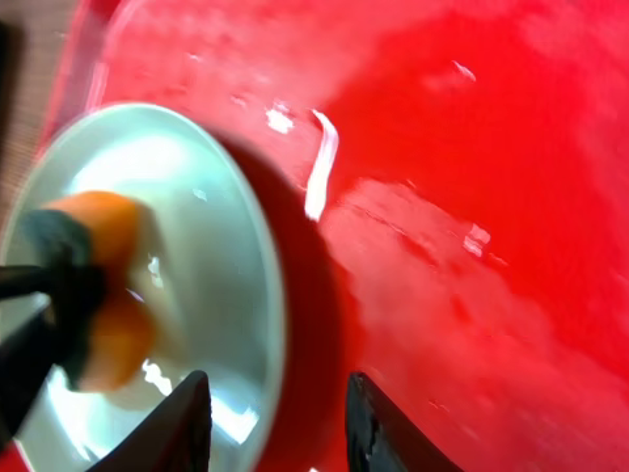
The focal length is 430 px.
farther from viewpoint the spot at (x=89, y=278) vs the spot at (x=613, y=311): The spot at (x=89, y=278).
the spot at (x=430, y=49) distance from lens: 0.144 m.
nearer to lens (the spot at (x=164, y=316) / the spot at (x=334, y=399)): The spot at (x=334, y=399).
sensor-to-spot at (x=378, y=289) distance: 0.146 m.
the spot at (x=333, y=57) camera range: 0.160 m.
distance from the spot at (x=89, y=278) to the spot at (x=333, y=57): 0.139 m.
